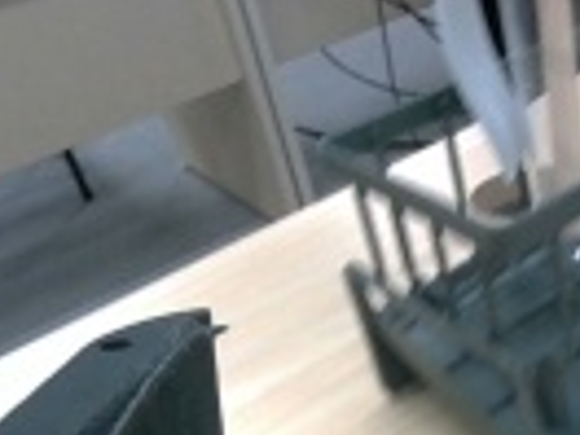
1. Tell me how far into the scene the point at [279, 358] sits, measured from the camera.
Approx. 39.8 cm.
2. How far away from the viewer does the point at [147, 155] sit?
Approx. 239.8 cm.
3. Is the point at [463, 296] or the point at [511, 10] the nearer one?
The point at [511, 10].
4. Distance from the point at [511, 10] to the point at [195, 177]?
Approx. 196.8 cm.
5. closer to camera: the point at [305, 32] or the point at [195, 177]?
The point at [305, 32].
